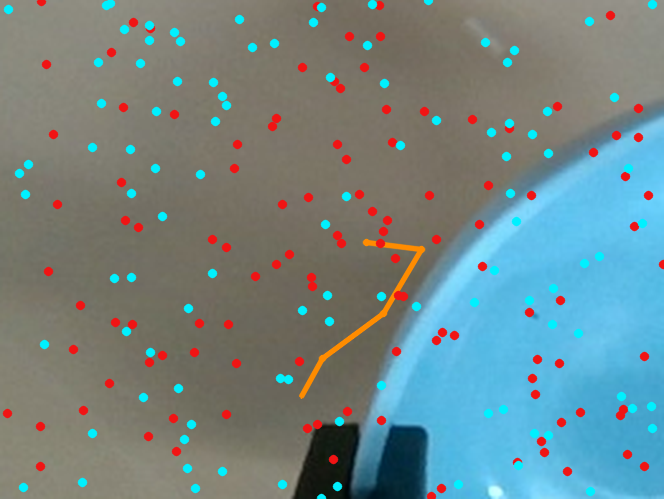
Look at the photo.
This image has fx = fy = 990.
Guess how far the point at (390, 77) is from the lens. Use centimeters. 24.9
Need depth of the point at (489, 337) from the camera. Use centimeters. 18.2
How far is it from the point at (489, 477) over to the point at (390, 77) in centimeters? 10.6
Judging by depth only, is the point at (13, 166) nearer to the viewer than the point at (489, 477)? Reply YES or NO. NO
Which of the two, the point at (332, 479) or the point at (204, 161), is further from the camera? point at (204, 161)
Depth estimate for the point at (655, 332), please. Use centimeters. 18.3
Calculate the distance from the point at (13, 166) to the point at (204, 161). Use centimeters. 4.7
